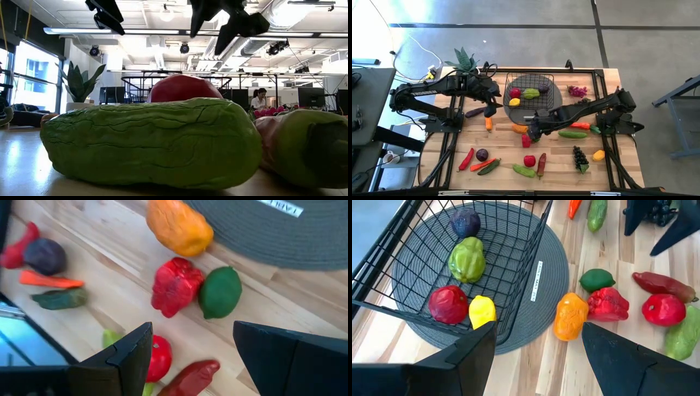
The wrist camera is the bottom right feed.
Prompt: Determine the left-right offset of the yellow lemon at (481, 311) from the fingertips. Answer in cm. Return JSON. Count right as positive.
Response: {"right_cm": -8.9}

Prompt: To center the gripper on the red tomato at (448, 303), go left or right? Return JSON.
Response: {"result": "left"}

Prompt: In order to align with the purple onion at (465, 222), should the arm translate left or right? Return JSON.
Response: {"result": "left"}

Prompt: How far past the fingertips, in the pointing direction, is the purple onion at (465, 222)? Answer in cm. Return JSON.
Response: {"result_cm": 28.4}

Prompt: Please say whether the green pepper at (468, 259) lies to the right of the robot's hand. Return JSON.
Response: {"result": false}

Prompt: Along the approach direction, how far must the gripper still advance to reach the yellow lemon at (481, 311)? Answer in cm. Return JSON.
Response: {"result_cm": 18.0}

